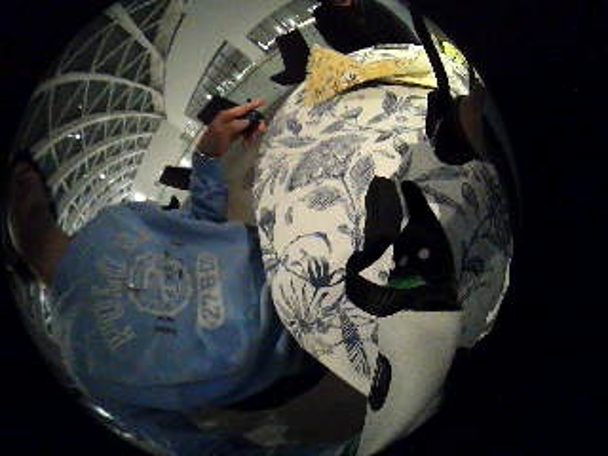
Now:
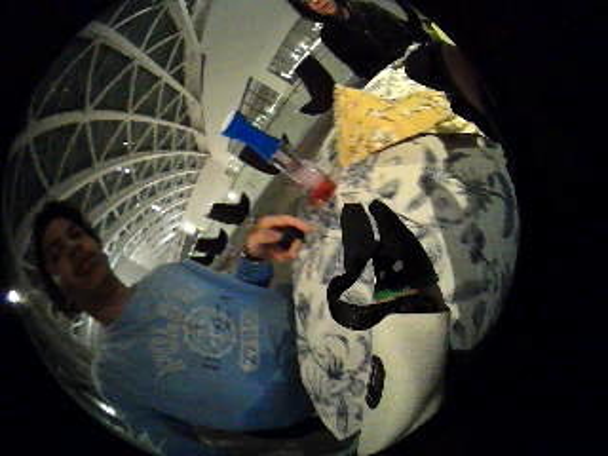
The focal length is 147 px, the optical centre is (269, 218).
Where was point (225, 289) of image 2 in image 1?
[175, 231]
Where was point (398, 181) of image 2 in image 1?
[361, 108]
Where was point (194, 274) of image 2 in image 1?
[143, 213]
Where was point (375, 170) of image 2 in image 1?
[339, 104]
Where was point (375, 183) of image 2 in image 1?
[339, 111]
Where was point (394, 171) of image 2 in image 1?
[358, 103]
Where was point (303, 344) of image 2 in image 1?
[271, 261]
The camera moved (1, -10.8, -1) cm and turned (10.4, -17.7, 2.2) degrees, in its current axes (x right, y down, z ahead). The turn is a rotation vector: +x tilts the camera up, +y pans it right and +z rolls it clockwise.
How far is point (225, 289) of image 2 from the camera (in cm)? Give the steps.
In image 1: (175, 231)
Lens distortion: too large to triangulate
Depth by eye: about 37.6 cm
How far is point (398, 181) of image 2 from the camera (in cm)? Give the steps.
In image 1: (361, 108)
Lens distortion: too large to triangulate
Depth by eye: about 17.0 cm
